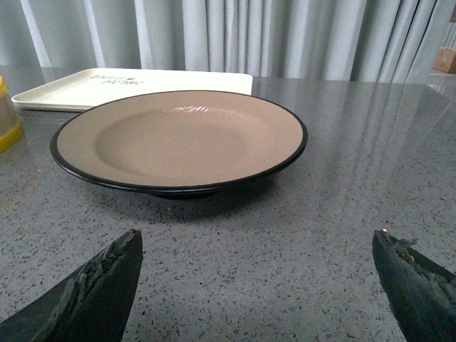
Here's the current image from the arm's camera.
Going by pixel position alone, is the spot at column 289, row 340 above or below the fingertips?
The spot at column 289, row 340 appears below the fingertips in the camera image.
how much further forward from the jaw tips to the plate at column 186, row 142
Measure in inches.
Close to 7.8 inches.
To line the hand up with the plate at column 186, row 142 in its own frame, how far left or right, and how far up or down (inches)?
The sideways and vertical offset from the gripper's axis to the plate at column 186, row 142 is 2.1 inches left and 2.0 inches down.
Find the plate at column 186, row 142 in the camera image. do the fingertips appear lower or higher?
In the camera image, the fingertips appear lower than the plate at column 186, row 142.
